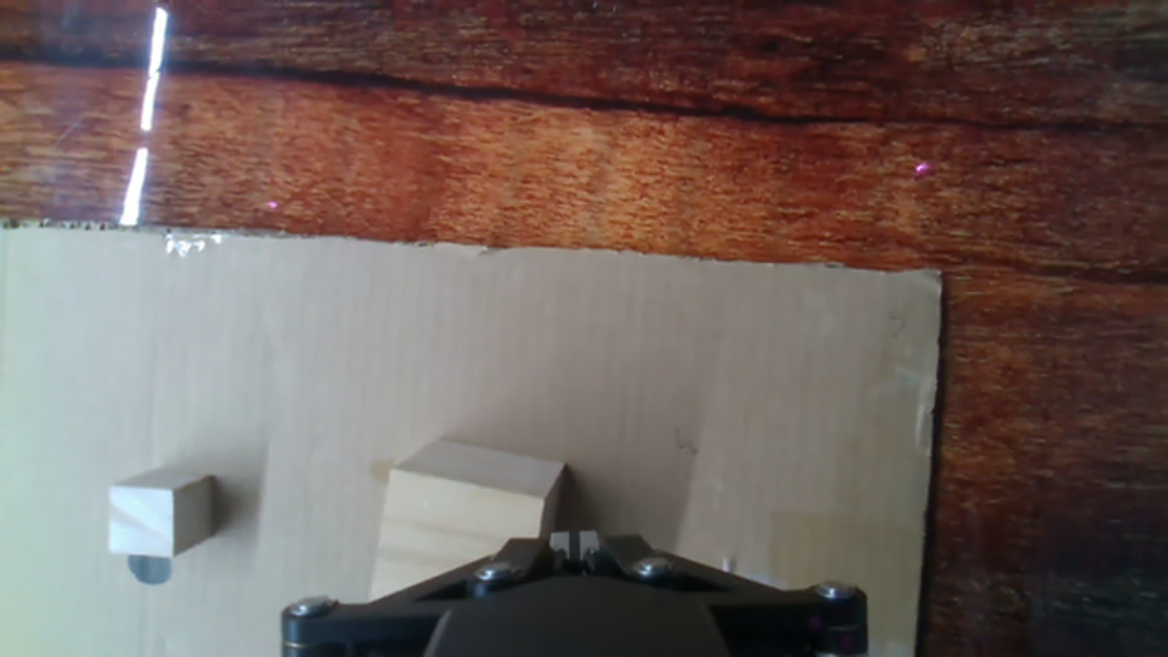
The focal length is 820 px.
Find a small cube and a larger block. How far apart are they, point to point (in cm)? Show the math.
Small cube: pixel (159, 502), depth ~ 34.8 cm
Larger block: pixel (471, 495), depth ~ 30.6 cm
Offset in the image plane ~ 13.8 cm
Depth offset = 34.8 - 30.6 = 4.2 cm
Distance = sqrt(offset in the image plane**2 + depth offset**2) = sqrt(13.8**2 + 4.2**2) = 14.4 cm
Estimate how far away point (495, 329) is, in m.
0.36
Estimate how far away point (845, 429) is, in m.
0.35
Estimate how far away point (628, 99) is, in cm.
36.0
